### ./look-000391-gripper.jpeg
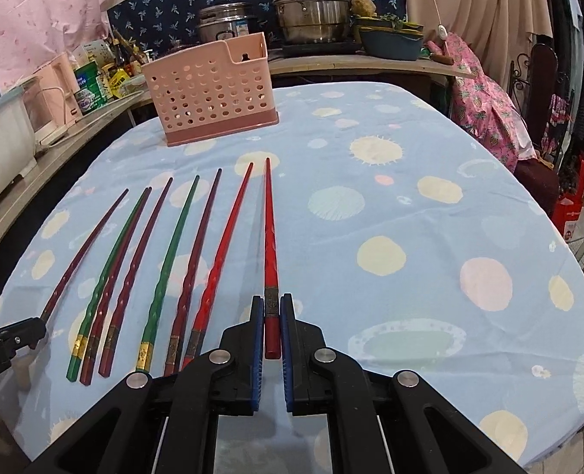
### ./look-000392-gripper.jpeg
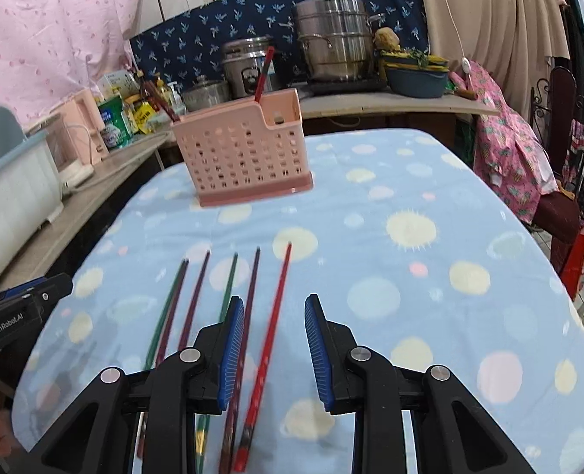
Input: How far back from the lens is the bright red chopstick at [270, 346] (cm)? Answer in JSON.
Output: {"result_cm": 21.4}
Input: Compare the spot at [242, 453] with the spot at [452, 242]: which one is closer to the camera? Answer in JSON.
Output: {"result": "spot at [242, 453]"}
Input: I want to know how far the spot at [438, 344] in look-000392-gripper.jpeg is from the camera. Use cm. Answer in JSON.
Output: {"result_cm": 18.3}
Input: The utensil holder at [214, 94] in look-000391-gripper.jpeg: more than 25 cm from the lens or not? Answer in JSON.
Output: {"result": true}
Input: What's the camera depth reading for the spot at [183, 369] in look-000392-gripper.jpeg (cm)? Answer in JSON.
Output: {"result_cm": 6.6}
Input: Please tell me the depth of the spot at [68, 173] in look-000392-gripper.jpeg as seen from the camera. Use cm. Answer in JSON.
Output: {"result_cm": 50.2}
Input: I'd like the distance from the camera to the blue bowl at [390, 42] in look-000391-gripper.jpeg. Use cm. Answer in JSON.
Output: {"result_cm": 64.1}
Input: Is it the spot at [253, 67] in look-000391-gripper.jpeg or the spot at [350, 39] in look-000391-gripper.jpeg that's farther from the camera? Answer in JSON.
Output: {"result": "spot at [350, 39] in look-000391-gripper.jpeg"}
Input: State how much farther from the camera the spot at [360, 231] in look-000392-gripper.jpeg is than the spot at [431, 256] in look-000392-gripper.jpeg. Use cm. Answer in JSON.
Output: {"result_cm": 5.0}
